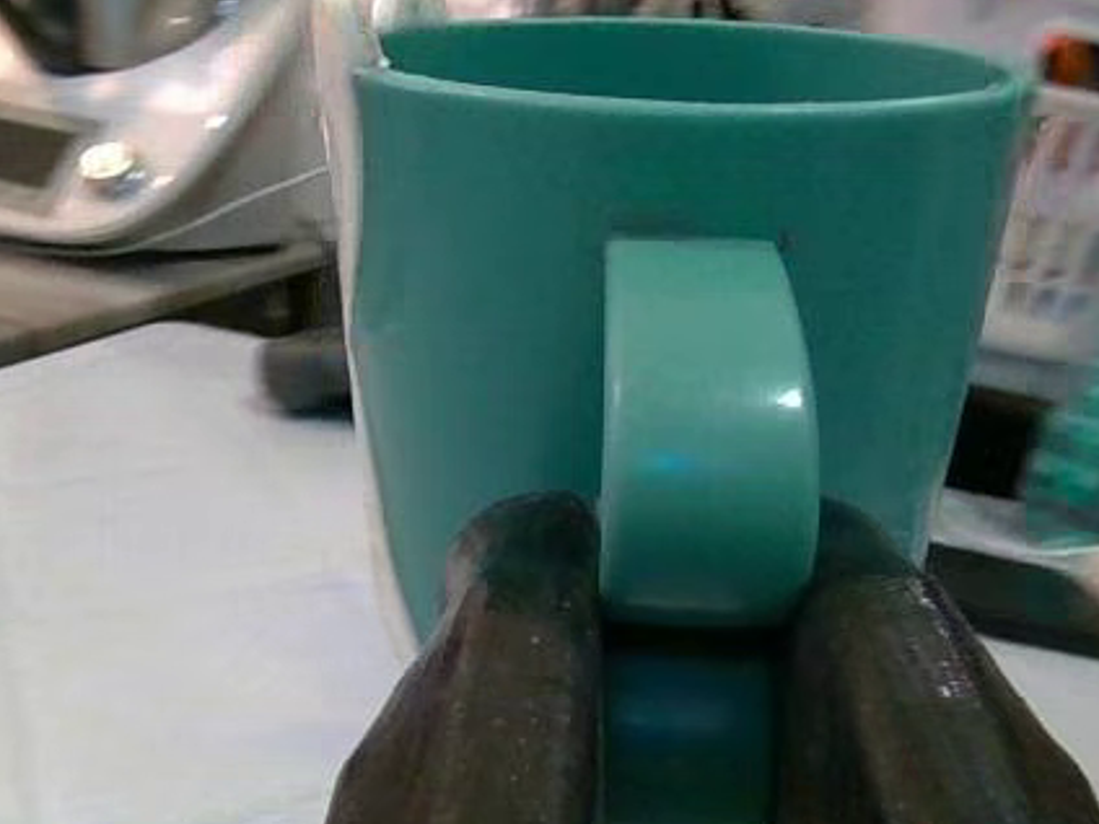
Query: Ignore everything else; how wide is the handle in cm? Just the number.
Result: 1.5
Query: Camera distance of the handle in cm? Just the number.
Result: 7.5
